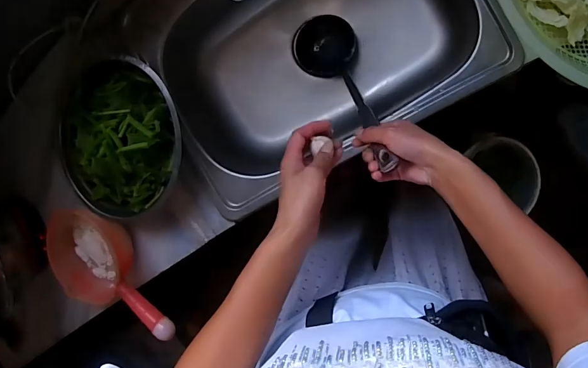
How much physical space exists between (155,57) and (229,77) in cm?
15.7

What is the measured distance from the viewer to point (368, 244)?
699 millimetres

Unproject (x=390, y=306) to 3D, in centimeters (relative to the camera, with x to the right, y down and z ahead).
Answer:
(10.7, 13.7, 41.3)

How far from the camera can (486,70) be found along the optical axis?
0.502 meters

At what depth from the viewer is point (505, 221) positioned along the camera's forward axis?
34.5cm

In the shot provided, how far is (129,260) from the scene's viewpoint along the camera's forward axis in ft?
2.178

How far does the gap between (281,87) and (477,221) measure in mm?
470

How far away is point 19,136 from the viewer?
2.134ft

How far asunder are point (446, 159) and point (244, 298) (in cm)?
25.6

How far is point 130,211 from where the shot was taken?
23.14 inches

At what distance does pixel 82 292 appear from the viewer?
0.633 m

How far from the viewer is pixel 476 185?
0.370m

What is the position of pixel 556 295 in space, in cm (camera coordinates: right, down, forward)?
(24.5, 10.0, 29.5)

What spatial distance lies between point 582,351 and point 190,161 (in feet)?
1.913

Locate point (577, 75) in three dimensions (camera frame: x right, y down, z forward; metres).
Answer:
(0.356, -0.151, 0.393)

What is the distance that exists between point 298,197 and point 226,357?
0.181 m

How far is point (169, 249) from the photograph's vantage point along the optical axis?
0.663m
